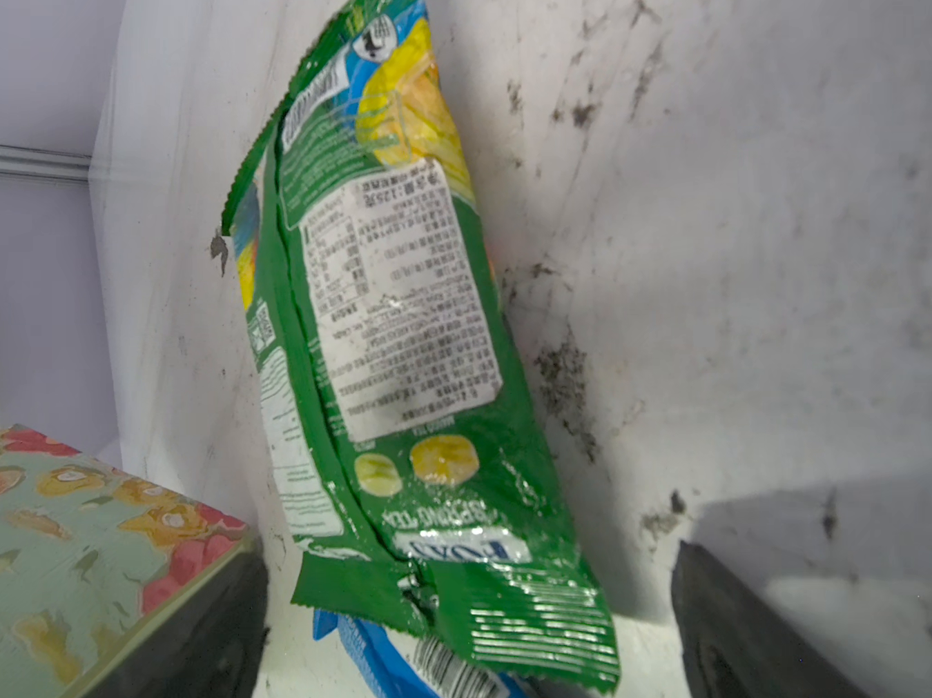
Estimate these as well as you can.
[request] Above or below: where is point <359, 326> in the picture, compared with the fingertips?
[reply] Above.
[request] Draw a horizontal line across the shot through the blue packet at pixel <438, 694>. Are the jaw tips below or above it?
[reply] Above.
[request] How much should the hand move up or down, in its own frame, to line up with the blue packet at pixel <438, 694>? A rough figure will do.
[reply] 3in down.
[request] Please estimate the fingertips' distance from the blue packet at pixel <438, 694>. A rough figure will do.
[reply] 3in.
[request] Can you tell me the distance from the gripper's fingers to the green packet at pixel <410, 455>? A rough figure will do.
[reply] 1in.
